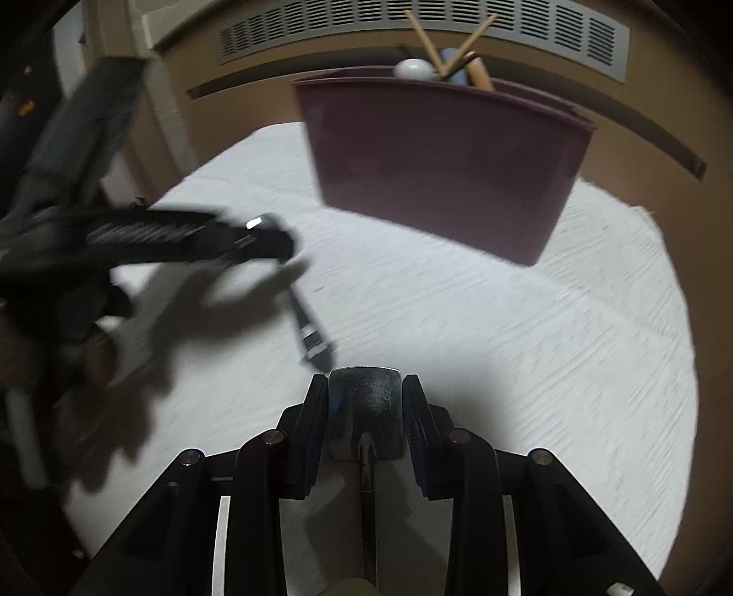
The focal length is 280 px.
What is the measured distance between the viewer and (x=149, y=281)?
0.624 ft

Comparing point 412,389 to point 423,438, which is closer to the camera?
point 423,438

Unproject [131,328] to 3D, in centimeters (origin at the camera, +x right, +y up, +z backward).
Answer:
(-18.1, -1.3, -16.3)

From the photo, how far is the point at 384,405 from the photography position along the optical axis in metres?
0.111

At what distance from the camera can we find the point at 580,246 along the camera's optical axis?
175 millimetres

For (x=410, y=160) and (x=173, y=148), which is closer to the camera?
(x=410, y=160)

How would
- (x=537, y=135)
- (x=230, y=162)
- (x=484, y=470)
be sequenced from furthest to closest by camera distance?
(x=230, y=162)
(x=537, y=135)
(x=484, y=470)

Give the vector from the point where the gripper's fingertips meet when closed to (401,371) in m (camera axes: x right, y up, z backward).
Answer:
(0.017, 0.007, -0.005)

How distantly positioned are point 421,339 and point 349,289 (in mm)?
53

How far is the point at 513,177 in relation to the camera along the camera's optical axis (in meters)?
0.125

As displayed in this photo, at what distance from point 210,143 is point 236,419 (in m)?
0.625

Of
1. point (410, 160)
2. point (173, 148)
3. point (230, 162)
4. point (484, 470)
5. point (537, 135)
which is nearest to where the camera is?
point (484, 470)

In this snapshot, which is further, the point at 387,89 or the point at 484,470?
the point at 387,89

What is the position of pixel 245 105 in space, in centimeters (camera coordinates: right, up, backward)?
(-21.4, 36.9, -37.3)

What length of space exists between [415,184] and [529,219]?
0.074 meters

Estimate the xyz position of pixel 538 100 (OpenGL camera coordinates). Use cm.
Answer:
(12.0, 14.6, -12.6)

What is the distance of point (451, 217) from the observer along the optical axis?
16.9 cm

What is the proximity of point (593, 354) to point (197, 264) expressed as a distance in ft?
0.930

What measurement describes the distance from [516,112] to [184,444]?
0.238m

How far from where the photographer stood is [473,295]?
0.157 meters

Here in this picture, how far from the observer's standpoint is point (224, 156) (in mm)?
330

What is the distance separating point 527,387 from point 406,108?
0.160 meters

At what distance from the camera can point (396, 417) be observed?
0.110 m

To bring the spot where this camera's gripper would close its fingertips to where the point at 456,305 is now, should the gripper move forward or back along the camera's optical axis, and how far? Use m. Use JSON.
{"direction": "forward", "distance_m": 0.025}

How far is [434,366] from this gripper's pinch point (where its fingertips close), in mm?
35

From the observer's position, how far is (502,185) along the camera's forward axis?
0.133 m

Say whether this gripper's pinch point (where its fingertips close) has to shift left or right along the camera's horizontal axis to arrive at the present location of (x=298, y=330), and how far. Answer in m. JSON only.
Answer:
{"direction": "left", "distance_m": 0.037}
